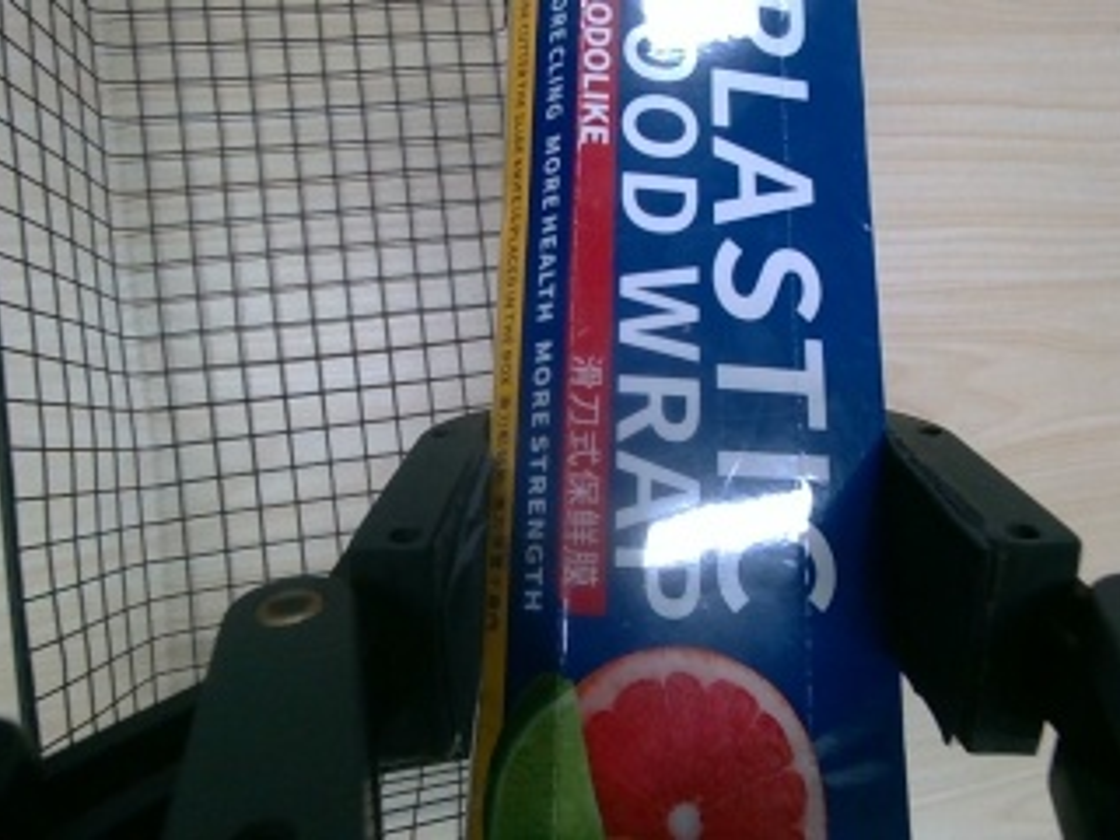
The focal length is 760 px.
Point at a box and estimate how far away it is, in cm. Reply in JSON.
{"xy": [691, 677], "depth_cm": 8.0}
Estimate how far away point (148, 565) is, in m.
0.264
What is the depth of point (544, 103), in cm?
9.6
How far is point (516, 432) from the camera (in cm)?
8.7
